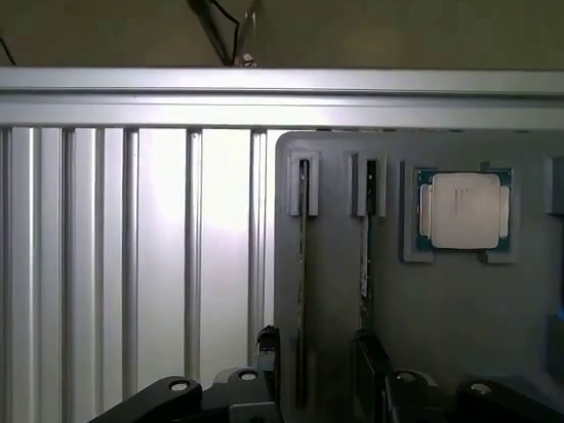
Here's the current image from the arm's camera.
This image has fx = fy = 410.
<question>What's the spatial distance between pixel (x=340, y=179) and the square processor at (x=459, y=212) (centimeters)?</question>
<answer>6.8 centimetres</answer>
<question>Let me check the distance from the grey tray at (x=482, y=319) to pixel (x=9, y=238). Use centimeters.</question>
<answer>29.3 centimetres</answer>
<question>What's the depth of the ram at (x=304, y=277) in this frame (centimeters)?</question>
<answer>23.2 centimetres</answer>
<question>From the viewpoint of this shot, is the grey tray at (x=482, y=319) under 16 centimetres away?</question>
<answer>No</answer>
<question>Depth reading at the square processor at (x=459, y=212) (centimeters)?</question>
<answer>22.3 centimetres</answer>
